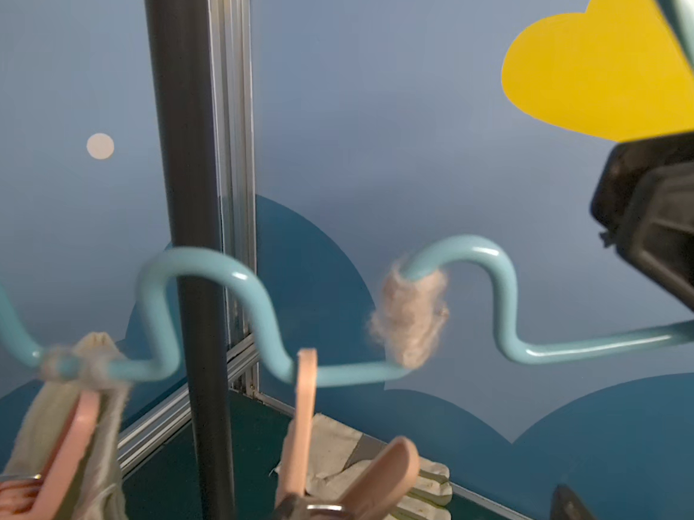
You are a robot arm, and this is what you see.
what depth is the spot at pixel (x=496, y=427) at
Roughly is fine.
Answer: 55 cm.
What depth does the camera see the spot at pixel (x=574, y=64) at? Roughly is fine.
Answer: 34 cm.
Tell me the distance from the camera to the spot at pixel (x=196, y=135). Roughly is fine.
Answer: 19 cm.
Which is nearest the camera out of the spot at pixel (x=441, y=53) and the spot at pixel (x=557, y=480)?
Answer: The spot at pixel (x=441, y=53).
How far away from the viewer does the spot at pixel (x=224, y=495) sit? Roughly is fine.
Answer: 29 cm.
